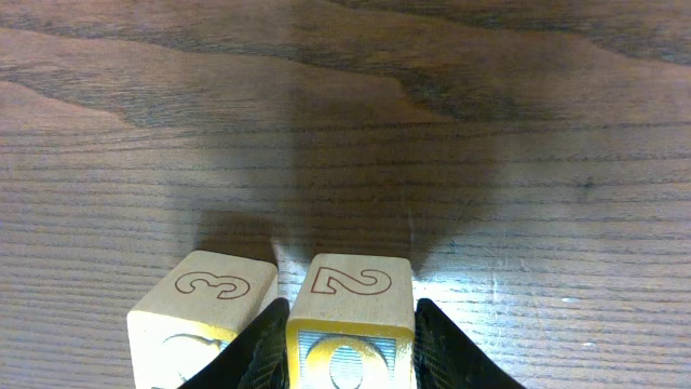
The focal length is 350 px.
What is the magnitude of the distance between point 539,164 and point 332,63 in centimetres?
5.9

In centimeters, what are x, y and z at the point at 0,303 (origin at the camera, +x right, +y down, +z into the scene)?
(-13.1, 4.1, 13.2)

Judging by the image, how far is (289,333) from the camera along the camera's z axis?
80 millimetres

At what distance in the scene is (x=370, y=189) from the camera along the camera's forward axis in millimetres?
98

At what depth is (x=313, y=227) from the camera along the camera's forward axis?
0.344 feet

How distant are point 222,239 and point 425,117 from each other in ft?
0.233

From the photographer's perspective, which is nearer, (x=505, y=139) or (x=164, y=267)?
(x=505, y=139)

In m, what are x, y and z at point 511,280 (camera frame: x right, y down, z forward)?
(0.048, 0.025, 0.103)

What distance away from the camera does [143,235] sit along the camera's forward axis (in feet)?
0.371

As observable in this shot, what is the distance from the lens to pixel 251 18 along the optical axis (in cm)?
8.7

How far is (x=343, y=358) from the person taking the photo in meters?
0.081

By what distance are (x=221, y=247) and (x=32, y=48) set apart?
0.076 metres

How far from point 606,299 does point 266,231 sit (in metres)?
0.102

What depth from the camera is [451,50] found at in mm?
84

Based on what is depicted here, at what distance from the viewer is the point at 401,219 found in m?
0.101

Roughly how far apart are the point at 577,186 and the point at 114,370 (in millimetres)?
174

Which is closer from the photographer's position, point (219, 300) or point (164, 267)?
point (219, 300)

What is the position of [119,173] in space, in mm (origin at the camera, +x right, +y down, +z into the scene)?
(-70, -7, 106)

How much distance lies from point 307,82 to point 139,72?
0.154ft

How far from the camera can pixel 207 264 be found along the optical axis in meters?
0.105

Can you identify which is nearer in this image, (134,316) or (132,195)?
(134,316)
